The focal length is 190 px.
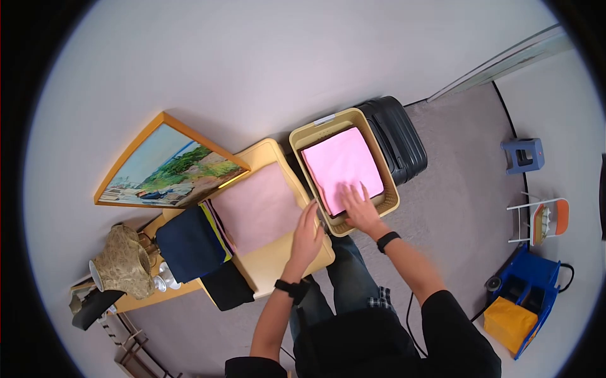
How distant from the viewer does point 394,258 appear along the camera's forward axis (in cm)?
41.1

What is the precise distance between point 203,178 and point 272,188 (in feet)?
0.714

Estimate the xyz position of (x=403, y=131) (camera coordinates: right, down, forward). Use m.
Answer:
(0.312, -0.246, 0.650)

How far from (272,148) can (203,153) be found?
10.70 inches

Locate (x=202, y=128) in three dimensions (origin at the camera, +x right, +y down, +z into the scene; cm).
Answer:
(-27.2, -16.1, 37.0)

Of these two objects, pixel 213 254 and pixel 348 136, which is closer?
pixel 213 254

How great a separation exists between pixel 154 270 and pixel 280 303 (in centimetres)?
89.7

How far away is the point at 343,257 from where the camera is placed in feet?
2.882

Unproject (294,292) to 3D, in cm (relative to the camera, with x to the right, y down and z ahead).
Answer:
(-5.8, 22.4, 41.3)

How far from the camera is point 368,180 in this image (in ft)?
2.057

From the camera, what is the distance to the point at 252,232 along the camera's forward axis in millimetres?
612

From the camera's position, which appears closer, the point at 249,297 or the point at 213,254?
the point at 213,254

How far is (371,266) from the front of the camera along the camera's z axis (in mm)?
1300

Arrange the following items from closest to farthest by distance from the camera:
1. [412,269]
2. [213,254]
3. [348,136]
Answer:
[412,269] → [213,254] → [348,136]

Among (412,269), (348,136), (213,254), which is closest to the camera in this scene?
(412,269)

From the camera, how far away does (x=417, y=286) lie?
1.069 ft

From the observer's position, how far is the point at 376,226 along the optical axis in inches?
19.47

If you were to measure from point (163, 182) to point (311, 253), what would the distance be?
1.351ft

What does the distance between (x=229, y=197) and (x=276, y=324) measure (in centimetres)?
44.0

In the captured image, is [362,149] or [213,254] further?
[362,149]

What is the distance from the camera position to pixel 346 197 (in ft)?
1.821

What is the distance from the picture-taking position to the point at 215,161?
0.435 m

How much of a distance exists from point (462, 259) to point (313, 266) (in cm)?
156.9
